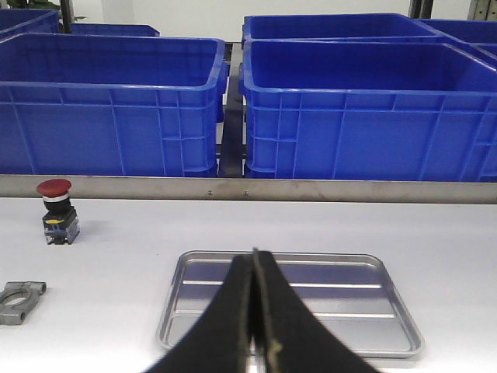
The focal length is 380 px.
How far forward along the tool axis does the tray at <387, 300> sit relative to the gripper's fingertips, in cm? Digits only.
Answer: 22.8
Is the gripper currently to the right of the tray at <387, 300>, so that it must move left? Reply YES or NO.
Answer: NO
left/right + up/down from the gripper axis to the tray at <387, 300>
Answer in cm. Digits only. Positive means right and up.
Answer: [14.0, -18.5]
